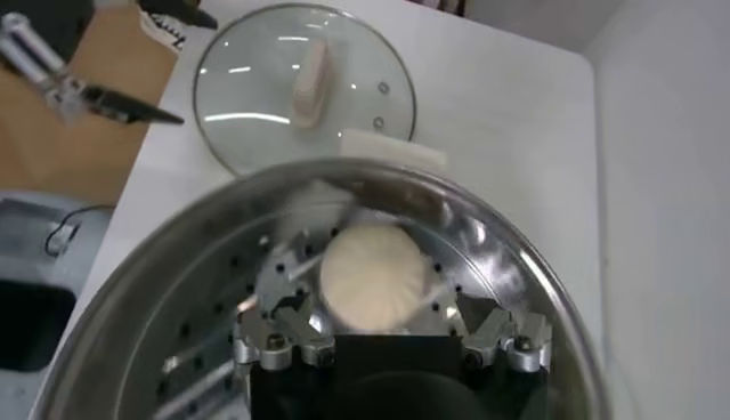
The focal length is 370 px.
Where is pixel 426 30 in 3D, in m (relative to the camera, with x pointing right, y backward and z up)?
(0.084, -0.553, 0.270)

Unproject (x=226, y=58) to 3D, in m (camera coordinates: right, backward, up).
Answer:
(-0.184, -0.478, 0.196)

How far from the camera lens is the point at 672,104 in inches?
17.70

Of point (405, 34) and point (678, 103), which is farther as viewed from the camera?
point (405, 34)

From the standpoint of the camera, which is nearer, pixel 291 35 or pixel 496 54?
pixel 291 35

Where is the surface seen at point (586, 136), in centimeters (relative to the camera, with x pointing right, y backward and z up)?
(32.4, -55.2, 11.2)

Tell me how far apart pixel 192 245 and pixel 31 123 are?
127.8 centimetres

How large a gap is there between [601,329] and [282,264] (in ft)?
1.37

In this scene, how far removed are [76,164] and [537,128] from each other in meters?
1.25

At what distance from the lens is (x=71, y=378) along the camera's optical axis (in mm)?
175

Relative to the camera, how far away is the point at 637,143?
1.606 feet

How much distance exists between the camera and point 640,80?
0.51 metres

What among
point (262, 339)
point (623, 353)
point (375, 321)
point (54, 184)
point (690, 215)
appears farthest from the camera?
point (54, 184)

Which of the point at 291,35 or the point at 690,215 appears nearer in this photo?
the point at 690,215

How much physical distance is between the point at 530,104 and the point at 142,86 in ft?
3.66

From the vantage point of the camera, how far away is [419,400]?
0.404ft

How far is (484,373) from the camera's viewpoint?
0.15 metres

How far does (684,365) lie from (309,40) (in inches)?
22.41

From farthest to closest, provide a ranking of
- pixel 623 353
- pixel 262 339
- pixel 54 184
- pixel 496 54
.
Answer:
pixel 54 184, pixel 496 54, pixel 623 353, pixel 262 339

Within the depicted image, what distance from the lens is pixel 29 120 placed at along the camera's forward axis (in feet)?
3.66

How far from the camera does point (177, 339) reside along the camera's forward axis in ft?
0.81

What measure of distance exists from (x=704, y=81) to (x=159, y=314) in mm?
580

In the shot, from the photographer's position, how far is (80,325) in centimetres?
18.0
